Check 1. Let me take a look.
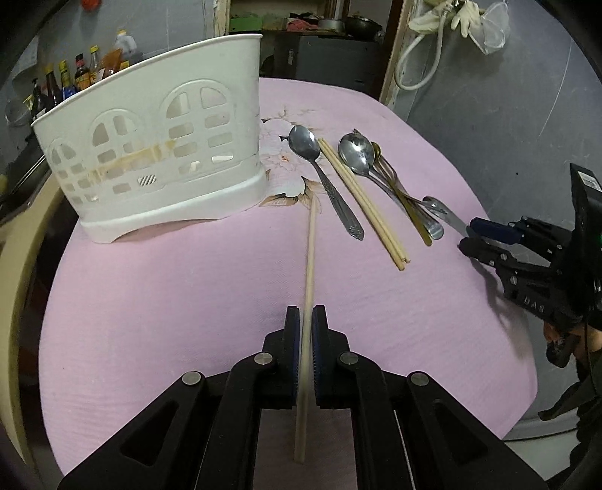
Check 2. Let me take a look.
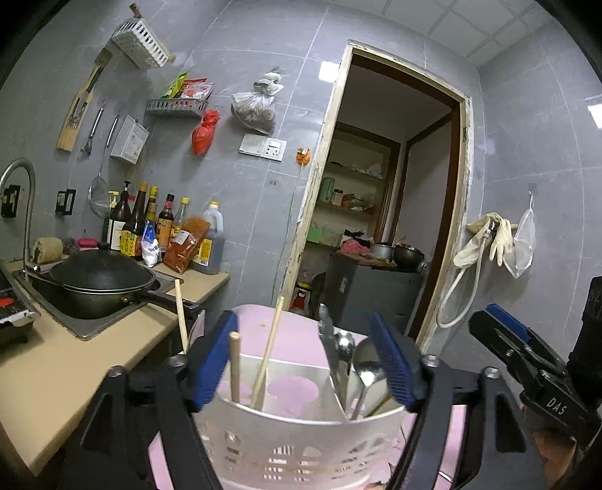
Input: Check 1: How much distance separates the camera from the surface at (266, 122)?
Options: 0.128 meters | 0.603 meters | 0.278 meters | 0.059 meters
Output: 0.278 meters
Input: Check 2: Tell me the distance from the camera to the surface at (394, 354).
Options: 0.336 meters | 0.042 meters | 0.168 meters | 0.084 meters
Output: 0.084 meters
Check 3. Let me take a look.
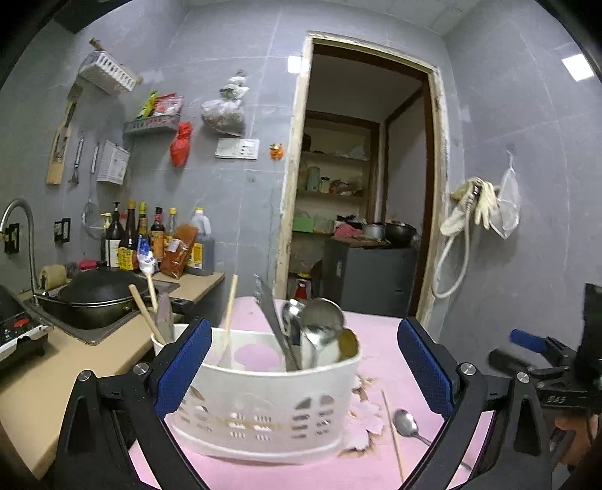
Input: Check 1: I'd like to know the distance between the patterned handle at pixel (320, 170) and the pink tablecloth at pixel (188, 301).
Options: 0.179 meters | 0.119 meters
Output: 0.179 meters
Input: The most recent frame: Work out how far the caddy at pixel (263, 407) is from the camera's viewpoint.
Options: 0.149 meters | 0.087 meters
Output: 0.149 meters
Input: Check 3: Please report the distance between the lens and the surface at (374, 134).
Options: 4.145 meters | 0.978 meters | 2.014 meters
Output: 2.014 meters
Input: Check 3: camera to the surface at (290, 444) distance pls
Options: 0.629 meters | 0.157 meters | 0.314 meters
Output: 0.157 meters
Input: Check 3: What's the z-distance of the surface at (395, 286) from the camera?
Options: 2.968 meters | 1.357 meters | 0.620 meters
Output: 1.357 meters
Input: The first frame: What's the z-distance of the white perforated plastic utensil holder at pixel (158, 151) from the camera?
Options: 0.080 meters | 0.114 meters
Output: 0.114 meters
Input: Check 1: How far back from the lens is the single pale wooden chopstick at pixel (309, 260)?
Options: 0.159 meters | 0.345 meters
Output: 0.159 meters
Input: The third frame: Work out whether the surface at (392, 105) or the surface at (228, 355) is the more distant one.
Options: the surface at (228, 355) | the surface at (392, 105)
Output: the surface at (392, 105)
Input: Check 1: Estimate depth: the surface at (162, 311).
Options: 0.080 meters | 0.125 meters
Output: 0.125 meters
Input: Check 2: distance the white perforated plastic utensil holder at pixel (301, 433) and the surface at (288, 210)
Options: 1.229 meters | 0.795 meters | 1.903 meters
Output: 0.795 meters
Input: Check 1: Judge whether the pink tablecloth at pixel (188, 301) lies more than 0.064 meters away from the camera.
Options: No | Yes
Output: Yes
